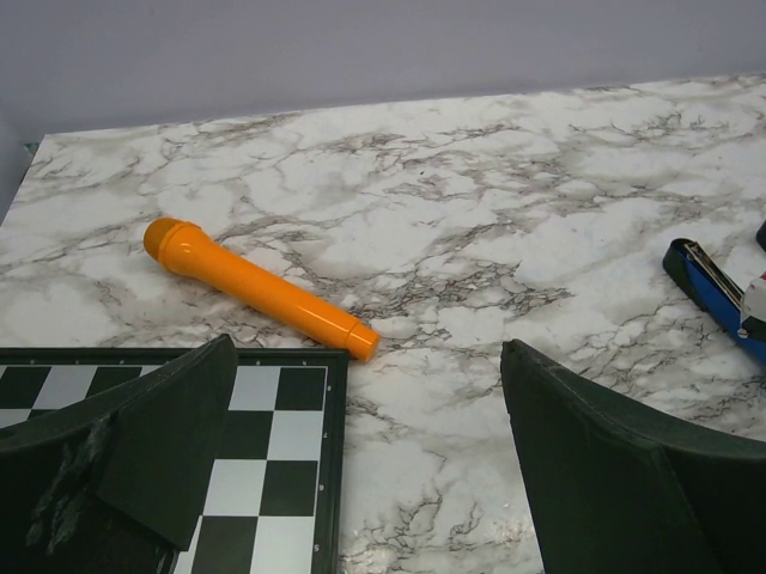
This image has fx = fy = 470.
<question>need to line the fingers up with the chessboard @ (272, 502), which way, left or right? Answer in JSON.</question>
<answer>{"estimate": "left"}</answer>
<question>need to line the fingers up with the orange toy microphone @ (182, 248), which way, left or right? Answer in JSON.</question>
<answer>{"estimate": "left"}</answer>
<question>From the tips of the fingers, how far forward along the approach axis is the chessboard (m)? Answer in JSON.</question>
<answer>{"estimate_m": 0.007}</answer>
